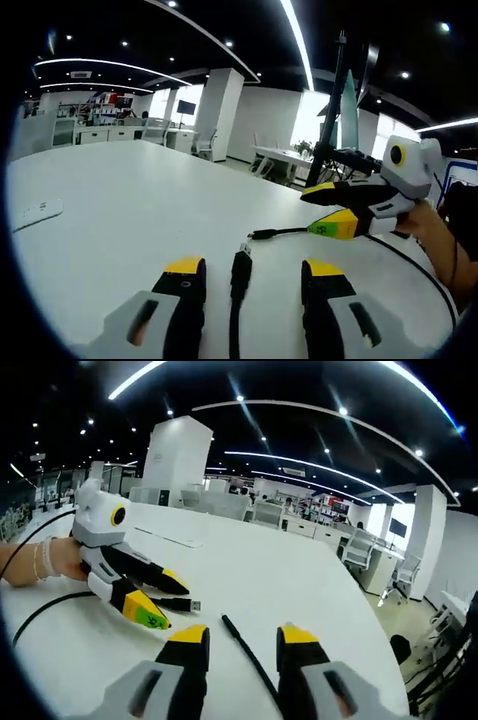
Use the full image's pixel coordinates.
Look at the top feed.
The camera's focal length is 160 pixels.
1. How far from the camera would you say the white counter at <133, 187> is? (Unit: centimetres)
23 cm
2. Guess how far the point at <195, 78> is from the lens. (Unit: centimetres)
474 cm
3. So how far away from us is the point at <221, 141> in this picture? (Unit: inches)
164 in
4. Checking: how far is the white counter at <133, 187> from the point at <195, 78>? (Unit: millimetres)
5982 mm
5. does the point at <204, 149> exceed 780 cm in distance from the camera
No
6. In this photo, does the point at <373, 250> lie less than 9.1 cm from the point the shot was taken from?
No
